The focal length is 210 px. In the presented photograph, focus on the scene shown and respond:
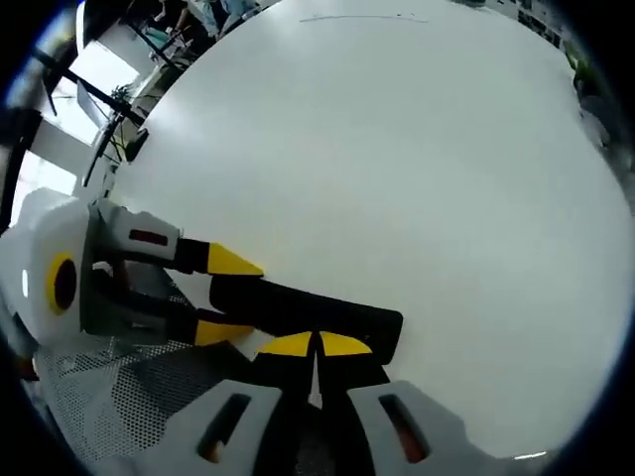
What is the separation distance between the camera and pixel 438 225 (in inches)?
5.18

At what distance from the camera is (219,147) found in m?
0.225

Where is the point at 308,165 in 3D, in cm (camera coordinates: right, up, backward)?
(-0.8, 6.4, -17.6)

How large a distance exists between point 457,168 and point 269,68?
307mm

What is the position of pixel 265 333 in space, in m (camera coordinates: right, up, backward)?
(-0.040, -0.075, -0.149)

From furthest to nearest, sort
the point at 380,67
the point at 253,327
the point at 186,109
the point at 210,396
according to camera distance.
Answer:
the point at 186,109 → the point at 380,67 → the point at 253,327 → the point at 210,396

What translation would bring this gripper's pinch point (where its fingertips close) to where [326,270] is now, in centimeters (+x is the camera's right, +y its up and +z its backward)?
(-0.4, 3.2, -2.3)

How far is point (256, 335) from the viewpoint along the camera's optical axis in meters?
0.152

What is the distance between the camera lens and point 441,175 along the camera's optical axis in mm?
137

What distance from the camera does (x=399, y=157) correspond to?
151mm

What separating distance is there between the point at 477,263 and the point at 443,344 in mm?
62

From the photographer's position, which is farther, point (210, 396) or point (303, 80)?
point (303, 80)

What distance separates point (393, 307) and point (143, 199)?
41.2cm

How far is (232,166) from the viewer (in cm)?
20.7

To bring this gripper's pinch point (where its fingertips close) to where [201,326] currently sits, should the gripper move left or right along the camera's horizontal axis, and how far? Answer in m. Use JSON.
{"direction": "left", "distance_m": 0.093}

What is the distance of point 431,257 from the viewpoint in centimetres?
12.9

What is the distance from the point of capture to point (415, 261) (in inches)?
5.19

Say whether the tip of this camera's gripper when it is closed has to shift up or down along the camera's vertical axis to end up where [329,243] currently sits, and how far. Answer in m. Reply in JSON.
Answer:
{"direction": "up", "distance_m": 0.051}

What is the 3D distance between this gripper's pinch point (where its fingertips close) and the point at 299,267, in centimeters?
5.1

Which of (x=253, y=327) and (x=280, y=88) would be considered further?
(x=280, y=88)

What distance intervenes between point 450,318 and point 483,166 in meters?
0.125

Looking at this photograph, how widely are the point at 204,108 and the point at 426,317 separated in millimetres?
422

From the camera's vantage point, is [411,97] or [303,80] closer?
[411,97]

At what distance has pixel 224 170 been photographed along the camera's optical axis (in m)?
0.210

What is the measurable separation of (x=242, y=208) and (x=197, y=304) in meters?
0.107

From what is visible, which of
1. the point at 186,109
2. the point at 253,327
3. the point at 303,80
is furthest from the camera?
the point at 186,109

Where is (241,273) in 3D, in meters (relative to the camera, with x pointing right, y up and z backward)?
(-0.057, -0.027, -0.150)
